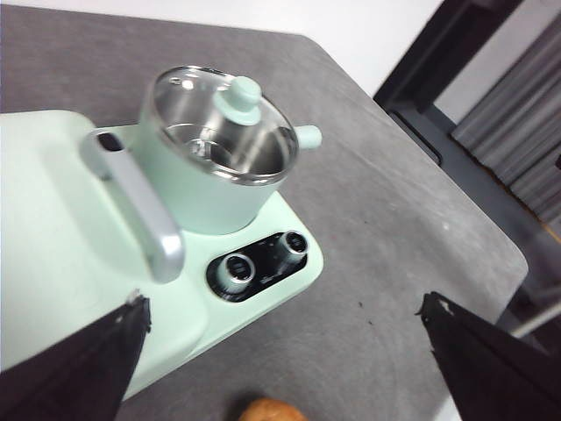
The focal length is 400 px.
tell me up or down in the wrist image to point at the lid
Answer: Up.
